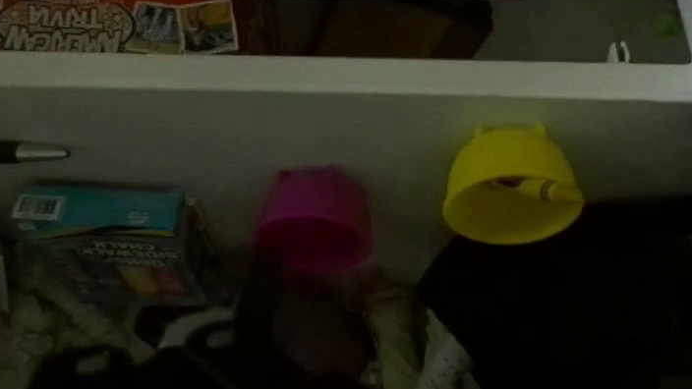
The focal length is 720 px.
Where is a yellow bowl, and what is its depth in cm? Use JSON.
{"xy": [508, 156], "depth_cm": 30.2}
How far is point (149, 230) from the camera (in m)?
0.363
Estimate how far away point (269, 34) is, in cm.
60.9
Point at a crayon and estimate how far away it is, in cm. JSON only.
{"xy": [547, 190], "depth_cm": 29.7}
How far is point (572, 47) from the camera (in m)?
0.645
